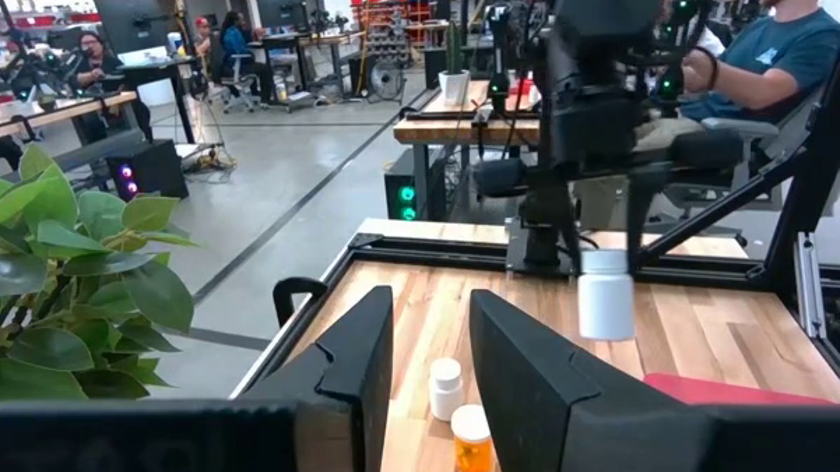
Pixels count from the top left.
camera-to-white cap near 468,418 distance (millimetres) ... 482
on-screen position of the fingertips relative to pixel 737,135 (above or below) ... below
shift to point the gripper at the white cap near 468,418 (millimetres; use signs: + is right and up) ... (67, -294)
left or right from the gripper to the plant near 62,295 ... left
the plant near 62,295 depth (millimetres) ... 203
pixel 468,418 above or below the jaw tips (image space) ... below
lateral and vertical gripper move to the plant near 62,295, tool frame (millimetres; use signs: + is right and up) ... (-161, -40)
